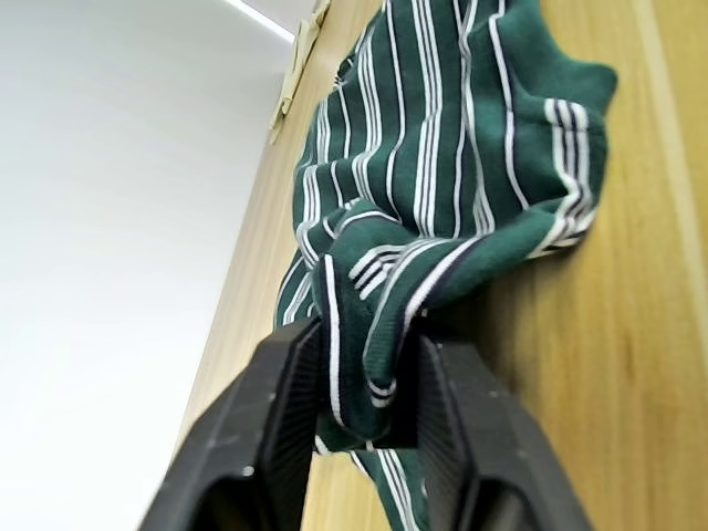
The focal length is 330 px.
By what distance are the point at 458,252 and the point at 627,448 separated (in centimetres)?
5.9

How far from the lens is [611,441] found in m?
0.079

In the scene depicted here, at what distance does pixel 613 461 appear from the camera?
3.06 inches

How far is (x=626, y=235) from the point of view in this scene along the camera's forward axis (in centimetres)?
8.8

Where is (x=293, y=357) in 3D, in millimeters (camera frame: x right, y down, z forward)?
(-14, 15, 70)

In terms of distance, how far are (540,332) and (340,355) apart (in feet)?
0.197

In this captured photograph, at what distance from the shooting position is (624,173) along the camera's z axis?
9.2cm

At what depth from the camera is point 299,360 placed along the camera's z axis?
0.071m

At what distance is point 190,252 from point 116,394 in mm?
292

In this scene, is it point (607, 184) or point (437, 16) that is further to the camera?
point (437, 16)

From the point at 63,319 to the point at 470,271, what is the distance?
2.354 feet

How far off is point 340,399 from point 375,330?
0.019 meters

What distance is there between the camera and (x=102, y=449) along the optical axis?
552 millimetres

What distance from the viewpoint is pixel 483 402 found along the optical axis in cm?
6.1

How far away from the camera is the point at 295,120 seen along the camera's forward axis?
52.8 cm

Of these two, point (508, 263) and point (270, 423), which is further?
point (508, 263)

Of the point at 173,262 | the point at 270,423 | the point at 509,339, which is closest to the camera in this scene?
the point at 270,423

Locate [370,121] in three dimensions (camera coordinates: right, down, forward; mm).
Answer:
(6, -94, 190)

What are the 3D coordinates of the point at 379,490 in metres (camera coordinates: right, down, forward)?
(0.008, 0.077, 0.128)

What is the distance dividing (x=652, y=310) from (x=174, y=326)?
0.723 metres

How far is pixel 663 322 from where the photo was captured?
0.254ft

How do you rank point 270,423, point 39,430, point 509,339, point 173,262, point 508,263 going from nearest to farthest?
1. point 270,423
2. point 508,263
3. point 509,339
4. point 39,430
5. point 173,262

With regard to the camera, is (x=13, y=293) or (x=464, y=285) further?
(x=13, y=293)
